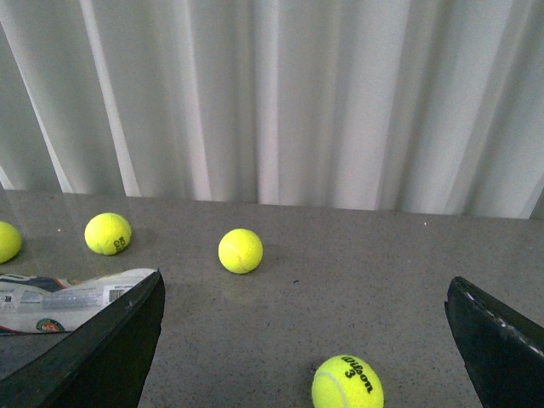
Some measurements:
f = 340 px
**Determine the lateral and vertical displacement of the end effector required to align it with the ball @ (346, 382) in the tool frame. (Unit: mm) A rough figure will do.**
Move 59 millimeters right and 221 millimeters down.

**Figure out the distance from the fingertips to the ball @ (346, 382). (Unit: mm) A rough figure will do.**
Estimated at 254 millimeters.

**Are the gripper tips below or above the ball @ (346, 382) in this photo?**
The gripper tips appear above the ball @ (346, 382) in the photo.

